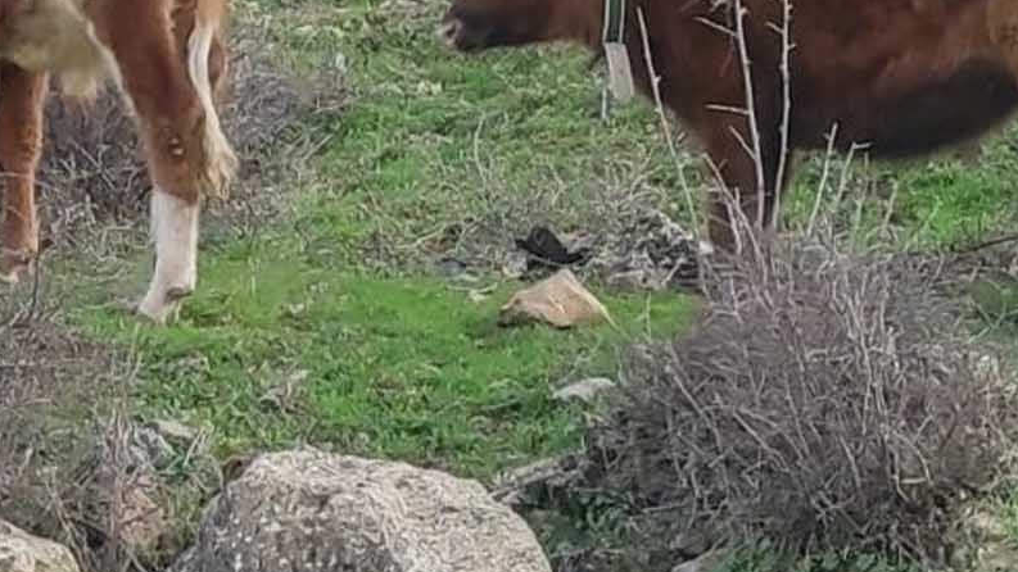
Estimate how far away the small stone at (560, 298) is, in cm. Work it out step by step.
Opposite edges: (499, 322), (601, 302)
Physical size ≈ 33.0 cm
Size in pixels = √((601 - 499)² + (322 - 302)²) = 104 px
Focal length ≈ 2760 px
Depth = focal length × physical size / size in pixels = 2760 × 33.0 / 104 = 875.8 cm
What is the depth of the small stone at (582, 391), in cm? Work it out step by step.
Opposite edges: (552, 392), (613, 388)
Physical size ≈ 17.4 cm
Size in pixels = √((613 - 552)² + (392 - 388)²) = 61 px
Depth = focal length × physical size / size in pixels = 2760 × 17.4 / 61 = 787.3 cm
